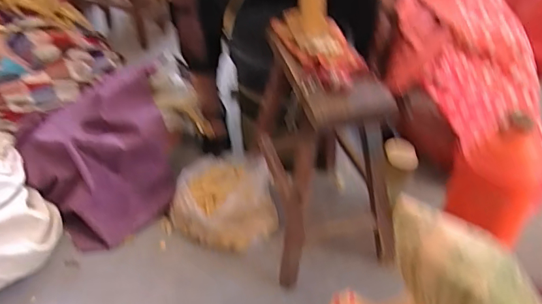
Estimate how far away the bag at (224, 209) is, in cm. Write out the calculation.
Endpoints: (169, 211), (277, 211)
Physical size ~ 26.2 cm
Size in pixels = 277 - 169 = 108 px
Focal length ~ 460 px
Distance = focal length * physical size / size in pixels = 460 * 26.2 / 108 = 111.6 cm
